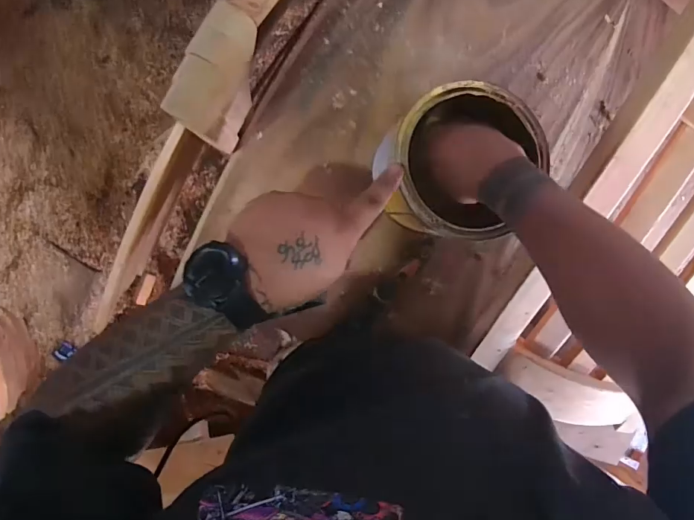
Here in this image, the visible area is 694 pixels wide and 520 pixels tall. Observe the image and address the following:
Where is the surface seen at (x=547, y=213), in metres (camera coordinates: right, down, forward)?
(0.166, -0.039, 0.355)

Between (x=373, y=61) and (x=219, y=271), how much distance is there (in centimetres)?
41.0

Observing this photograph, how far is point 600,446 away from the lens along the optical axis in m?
0.668

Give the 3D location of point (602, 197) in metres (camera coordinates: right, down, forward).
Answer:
(0.269, -0.068, 0.432)

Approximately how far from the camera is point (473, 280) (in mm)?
602

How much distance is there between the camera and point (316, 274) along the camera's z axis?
35.5cm

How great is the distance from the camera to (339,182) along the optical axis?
609 millimetres

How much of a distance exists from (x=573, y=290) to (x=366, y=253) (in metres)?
0.318

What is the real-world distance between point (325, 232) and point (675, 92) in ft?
1.207

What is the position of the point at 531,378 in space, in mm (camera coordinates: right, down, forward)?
(247, 163, 575)

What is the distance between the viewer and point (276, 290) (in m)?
0.340

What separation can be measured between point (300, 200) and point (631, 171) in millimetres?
341

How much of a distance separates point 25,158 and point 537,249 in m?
1.261

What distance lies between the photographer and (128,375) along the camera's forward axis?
1.016 feet

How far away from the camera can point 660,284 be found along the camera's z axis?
0.273 m

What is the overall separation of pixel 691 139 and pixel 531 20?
1.093 ft

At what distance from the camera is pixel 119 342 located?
31.5cm

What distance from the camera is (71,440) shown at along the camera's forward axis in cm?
29.1

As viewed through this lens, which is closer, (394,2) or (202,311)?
(202,311)
